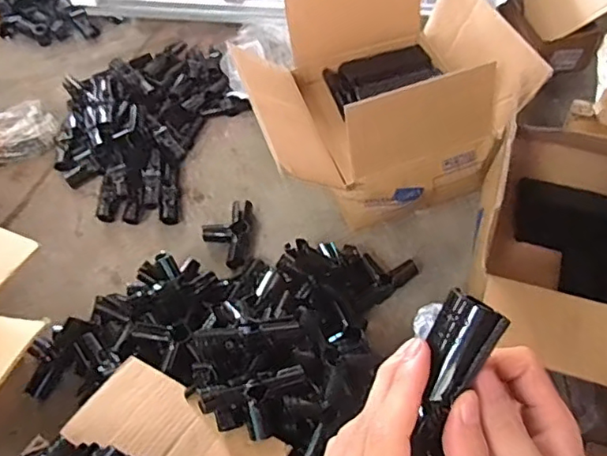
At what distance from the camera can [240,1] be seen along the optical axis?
1252mm

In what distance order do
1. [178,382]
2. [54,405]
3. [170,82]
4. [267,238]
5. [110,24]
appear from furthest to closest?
[110,24] > [170,82] > [267,238] > [54,405] > [178,382]

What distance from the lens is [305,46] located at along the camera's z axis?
1141mm

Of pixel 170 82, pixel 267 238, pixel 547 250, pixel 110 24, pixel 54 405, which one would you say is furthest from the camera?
pixel 110 24

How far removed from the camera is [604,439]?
2.502ft

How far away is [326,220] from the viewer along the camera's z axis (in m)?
1.108

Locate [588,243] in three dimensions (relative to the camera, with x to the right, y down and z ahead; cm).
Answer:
(52.1, 2.7, 100.3)

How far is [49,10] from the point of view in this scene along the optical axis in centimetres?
149.0

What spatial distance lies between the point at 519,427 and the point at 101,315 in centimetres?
79.2

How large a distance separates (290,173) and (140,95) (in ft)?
1.515

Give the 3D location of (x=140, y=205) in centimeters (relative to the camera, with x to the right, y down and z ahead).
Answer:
(-29.6, -3.6, 109.9)

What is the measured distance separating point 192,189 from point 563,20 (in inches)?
34.89

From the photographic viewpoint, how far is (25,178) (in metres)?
1.193

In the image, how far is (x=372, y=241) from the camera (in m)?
1.058

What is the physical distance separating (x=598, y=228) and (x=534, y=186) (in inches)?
5.47

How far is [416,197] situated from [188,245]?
0.417 metres

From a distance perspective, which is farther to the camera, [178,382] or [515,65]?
[515,65]

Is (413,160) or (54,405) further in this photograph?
(413,160)

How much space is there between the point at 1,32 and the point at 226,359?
43.68 inches

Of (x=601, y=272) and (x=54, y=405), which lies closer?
(x=54, y=405)

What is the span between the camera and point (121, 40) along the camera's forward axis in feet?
4.788

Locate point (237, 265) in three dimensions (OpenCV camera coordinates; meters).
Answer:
(-0.114, 0.070, 1.021)

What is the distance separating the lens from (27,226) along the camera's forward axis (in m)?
1.129
